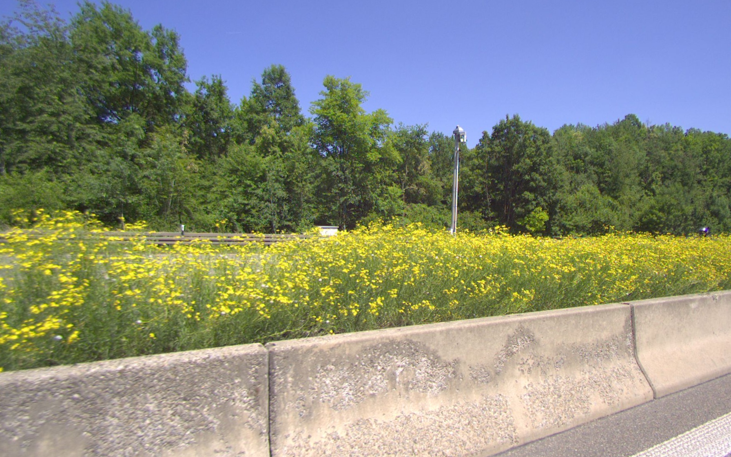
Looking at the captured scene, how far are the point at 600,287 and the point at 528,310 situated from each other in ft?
3.06

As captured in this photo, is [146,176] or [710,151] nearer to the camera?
[146,176]

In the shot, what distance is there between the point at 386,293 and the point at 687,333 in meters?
3.72

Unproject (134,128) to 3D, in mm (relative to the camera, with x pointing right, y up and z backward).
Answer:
(-16158, 6712, -28795)

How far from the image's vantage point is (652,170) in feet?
234

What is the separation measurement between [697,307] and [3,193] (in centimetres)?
2928

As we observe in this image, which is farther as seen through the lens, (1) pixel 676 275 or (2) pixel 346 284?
(1) pixel 676 275

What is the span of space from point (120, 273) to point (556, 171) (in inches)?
1566

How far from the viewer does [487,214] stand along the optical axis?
3946 centimetres

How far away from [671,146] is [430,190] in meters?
62.4

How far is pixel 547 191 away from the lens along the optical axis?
36785mm

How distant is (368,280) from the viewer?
9.43 ft

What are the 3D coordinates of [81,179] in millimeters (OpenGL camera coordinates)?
(-17441, 2881, -25326)

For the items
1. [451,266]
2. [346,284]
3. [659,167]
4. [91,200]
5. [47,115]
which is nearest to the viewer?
[346,284]

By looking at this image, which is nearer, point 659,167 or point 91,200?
point 91,200

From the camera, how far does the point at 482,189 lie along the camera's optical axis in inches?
1570

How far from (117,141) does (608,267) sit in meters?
32.0

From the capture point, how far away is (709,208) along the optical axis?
67111 mm

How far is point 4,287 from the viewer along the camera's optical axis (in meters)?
2.15

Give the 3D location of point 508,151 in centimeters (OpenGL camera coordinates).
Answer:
(1526, 783, -4247)

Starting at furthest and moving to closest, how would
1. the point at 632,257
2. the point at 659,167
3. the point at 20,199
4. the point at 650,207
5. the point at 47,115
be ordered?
the point at 659,167
the point at 650,207
the point at 47,115
the point at 20,199
the point at 632,257

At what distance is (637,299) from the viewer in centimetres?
395

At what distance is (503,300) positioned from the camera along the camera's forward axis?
345 centimetres
